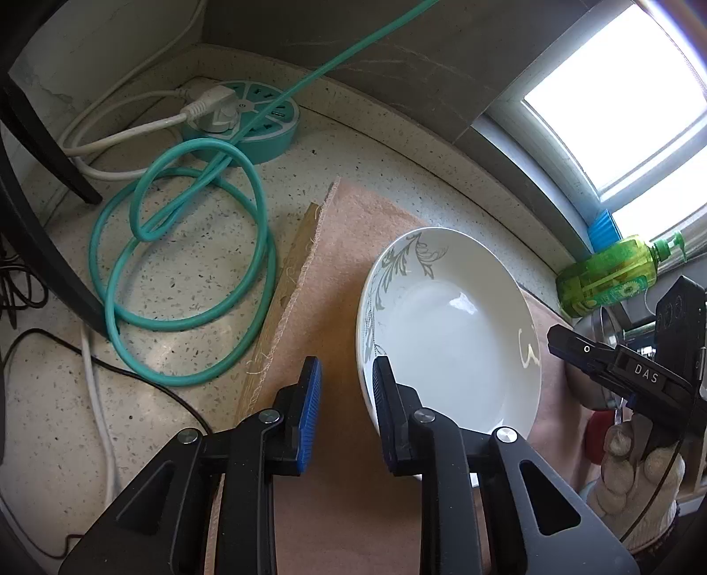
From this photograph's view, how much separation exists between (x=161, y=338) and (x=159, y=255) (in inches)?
2.29

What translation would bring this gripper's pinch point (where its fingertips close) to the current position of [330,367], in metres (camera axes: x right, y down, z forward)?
(-0.010, 0.005, 0.012)

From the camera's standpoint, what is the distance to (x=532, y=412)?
0.165 metres

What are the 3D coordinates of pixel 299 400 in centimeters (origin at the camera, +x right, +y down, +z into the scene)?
(-1.6, 3.5, 8.3)

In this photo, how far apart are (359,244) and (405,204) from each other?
4.97 inches

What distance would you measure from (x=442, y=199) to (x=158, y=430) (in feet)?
1.178

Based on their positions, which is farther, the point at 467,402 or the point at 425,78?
the point at 425,78

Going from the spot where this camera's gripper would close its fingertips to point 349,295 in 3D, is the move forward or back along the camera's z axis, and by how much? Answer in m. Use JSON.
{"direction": "forward", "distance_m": 0.031}

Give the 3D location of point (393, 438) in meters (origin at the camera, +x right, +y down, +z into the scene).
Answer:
(0.013, 0.043, 0.072)

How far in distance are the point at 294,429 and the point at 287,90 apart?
0.222 metres

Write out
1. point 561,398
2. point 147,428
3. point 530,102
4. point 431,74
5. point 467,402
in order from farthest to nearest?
1. point 530,102
2. point 561,398
3. point 431,74
4. point 467,402
5. point 147,428

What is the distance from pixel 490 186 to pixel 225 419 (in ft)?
1.256

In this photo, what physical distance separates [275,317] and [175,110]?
25.7 cm

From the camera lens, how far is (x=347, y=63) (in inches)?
8.66

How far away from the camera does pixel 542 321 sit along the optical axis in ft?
0.878

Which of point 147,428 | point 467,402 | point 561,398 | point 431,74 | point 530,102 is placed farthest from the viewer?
point 530,102

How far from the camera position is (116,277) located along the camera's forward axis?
11.9 cm

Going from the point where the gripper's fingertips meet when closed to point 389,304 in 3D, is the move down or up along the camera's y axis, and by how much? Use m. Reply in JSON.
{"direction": "up", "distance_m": 0.028}

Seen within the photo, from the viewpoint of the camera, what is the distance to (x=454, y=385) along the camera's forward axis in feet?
0.571

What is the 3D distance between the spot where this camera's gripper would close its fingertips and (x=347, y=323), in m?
0.030

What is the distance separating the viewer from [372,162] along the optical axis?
0.908 feet

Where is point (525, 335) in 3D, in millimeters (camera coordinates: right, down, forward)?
(151, 36, 195)

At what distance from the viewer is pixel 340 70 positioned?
0.750ft

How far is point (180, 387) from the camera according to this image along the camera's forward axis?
136 millimetres

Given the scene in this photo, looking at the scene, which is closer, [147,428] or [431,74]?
[147,428]

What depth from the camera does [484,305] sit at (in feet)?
0.675

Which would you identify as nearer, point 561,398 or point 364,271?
point 364,271
